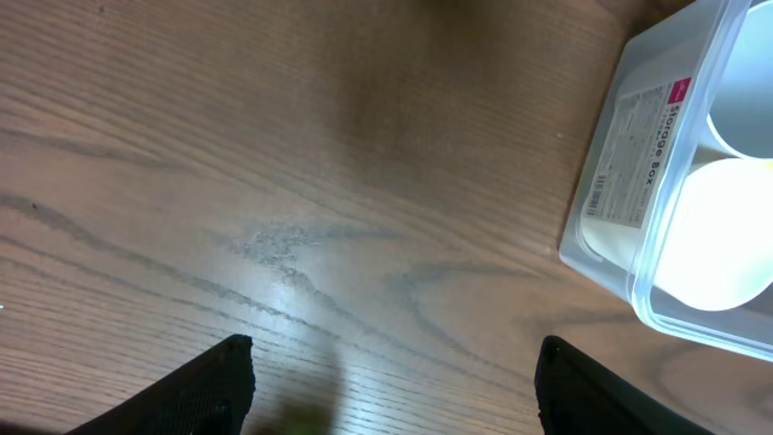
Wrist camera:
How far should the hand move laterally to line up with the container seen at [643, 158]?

Roughly 12.9 centimetres to the right for the container seen at [643, 158].

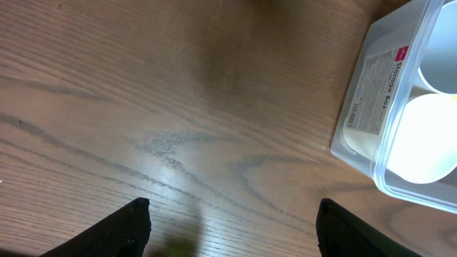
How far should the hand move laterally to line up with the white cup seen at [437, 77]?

Roughly 18.5 centimetres to the right for the white cup seen at [437, 77].

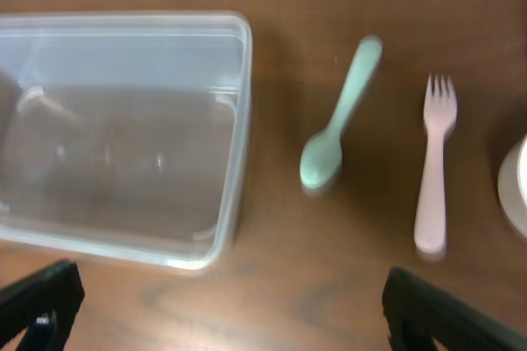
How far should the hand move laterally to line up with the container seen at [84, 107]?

Roughly 16.5 centimetres to the left for the container seen at [84, 107].

